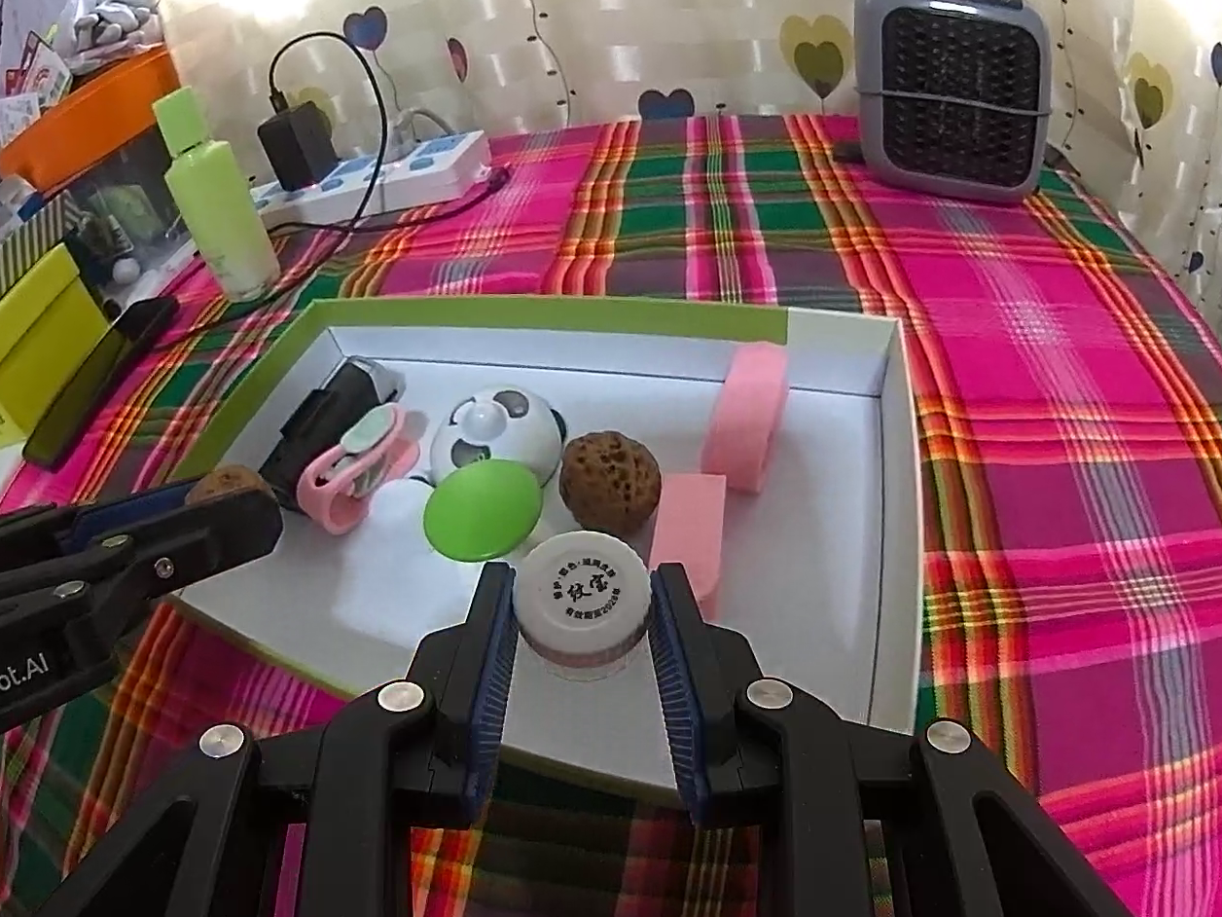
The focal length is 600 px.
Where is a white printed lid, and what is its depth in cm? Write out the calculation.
Pixel: (579, 592)
Edges: (569, 531), (597, 669)
Apparent size = √((597 - 569)² + (669 - 531)²) = 141 px
Actual size ≈ 2.7 cm
Distance from the camera = focal length · actual size / apparent size = 600 · 2.7 / 141 = 11.5 cm
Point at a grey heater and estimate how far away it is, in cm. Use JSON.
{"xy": [952, 91], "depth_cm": 23.7}
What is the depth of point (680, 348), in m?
0.206
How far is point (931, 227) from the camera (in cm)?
26.7
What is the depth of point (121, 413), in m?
0.301
